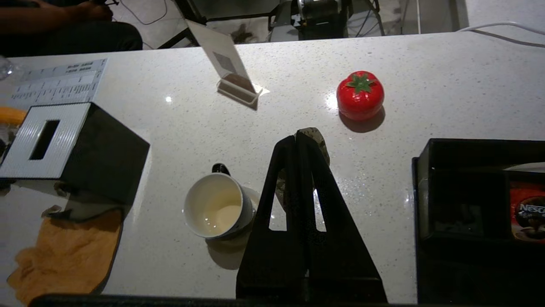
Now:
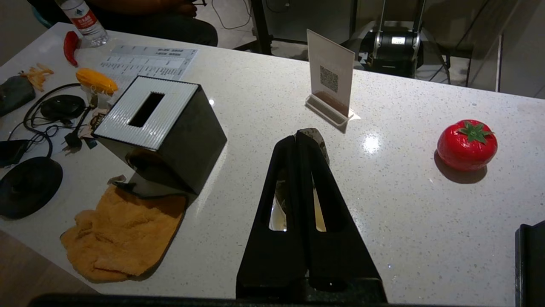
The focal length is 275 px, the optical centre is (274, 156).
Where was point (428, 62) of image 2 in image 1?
[357, 9]
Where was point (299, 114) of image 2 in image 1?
[213, 101]
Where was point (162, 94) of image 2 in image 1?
[58, 121]
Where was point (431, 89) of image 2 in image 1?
[330, 46]
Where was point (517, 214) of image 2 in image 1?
[412, 149]
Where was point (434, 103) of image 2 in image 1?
[335, 60]
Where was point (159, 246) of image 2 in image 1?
[103, 262]
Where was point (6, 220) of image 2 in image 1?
out of view
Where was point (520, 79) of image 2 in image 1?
[431, 11]
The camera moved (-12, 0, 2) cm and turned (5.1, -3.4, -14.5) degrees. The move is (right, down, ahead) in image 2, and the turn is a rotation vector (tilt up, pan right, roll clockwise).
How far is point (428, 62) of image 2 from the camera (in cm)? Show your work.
Same point in image 1: (357, 9)
Lens distortion: small
With the camera's turn undone = (357, 9) rotated by (-5.1, 3.4, 14.5) degrees = (402, 63)
Disparity in x = 402 - 428 = -26 px
Pixels from centre = 402 - 274 = 128 px
Depth = (focal length · move right - pixels from centre · move ahead) / disparity = (275 · (-12) - 128 · 2) / (-26) = (-3300 - 256) / (-26) = -3556 / (-26) = 136.8 cm
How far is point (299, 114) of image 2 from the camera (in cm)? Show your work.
Same point in image 1: (213, 101)
Lens distortion: small
With the camera's turn undone = (213, 101) rotated by (-5.1, 3.4, 14.5) degrees = (243, 115)
Disparity in x = 243 - 299 = -56 px
Pixels from centre = 243 - 274 = -31 px
Depth = (focal length · move right - pixels from centre · move ahead) / disparity = (275 · (-12) - (-31) · 2) / (-56) = (-3300 - (-62)) / (-56) = -3238 / (-56) = 57.8 cm
